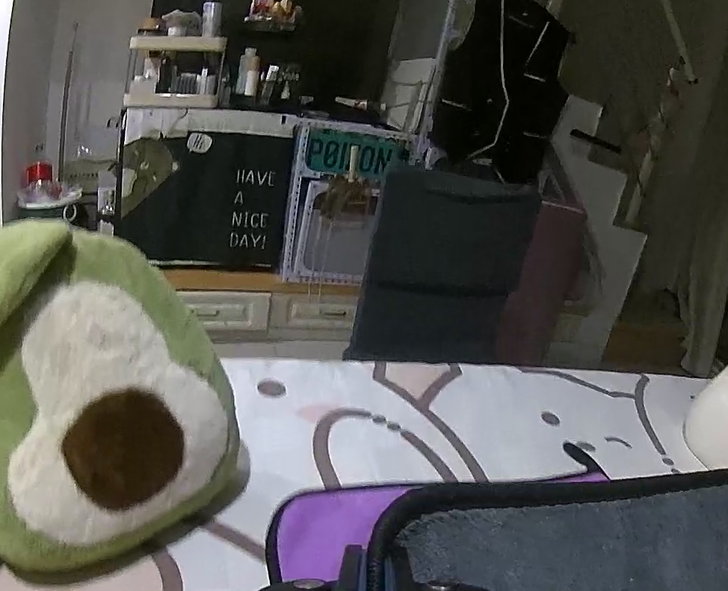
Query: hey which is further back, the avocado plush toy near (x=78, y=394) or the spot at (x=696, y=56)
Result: I think the spot at (x=696, y=56).
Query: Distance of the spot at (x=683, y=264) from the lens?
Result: The spot at (x=683, y=264) sits about 288 centimeters away.
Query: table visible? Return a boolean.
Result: True
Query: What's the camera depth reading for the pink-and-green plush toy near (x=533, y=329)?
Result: I can't spot any pink-and-green plush toy.
